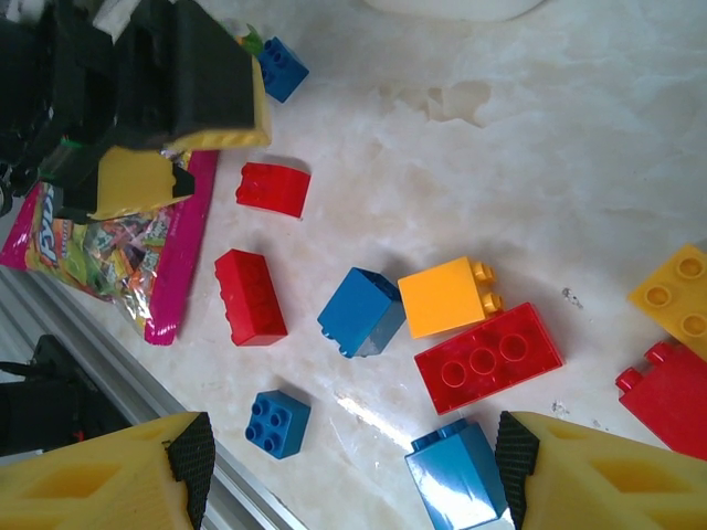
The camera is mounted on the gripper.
Q1. In this gripper-camera shot, is the yellow lego at pixel column 447, row 297 positioned more than 0.2 m from the fingertips, measured point to point? Write 1 for yes and 0 for no.
A1. 0

Q2. The blue lego at pixel column 361, row 317 stays put; if you carried the red lego at pixel column 509, row 348 there, would you move it right or left across the image?
A2. Left.

Q3. Would the fingertips go beyond being level with the red lego at pixel column 509, row 348 if the gripper moved 0.2 m the way it points? Write 1 for yes and 0 for no.
A3. 1

